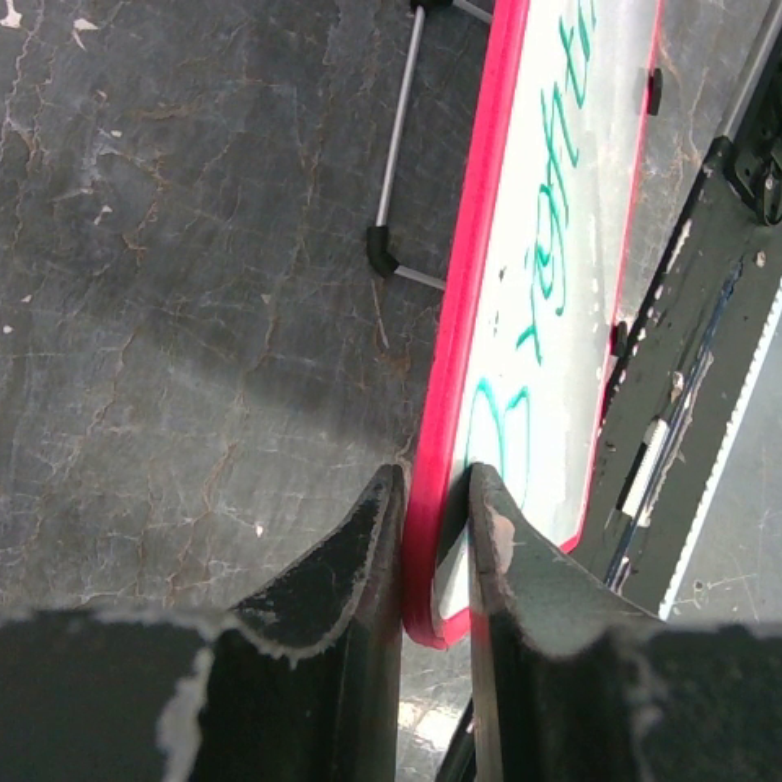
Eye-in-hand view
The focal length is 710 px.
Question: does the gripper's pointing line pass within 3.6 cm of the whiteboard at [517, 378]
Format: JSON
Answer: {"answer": true}

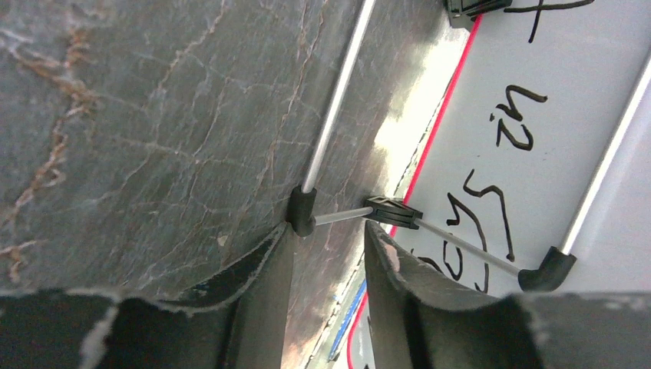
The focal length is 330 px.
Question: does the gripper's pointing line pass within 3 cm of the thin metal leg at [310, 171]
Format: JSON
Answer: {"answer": true}

